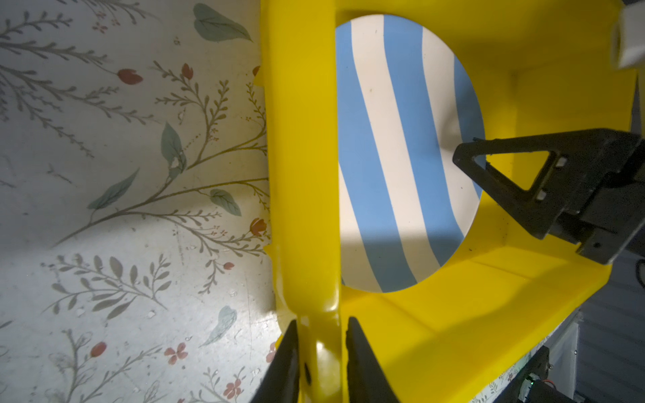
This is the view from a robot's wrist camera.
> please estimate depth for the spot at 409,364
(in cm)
13.6
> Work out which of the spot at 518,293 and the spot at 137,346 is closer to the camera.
spot at 137,346
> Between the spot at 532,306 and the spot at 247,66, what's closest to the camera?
spot at 247,66
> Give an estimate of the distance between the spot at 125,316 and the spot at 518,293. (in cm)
29.8
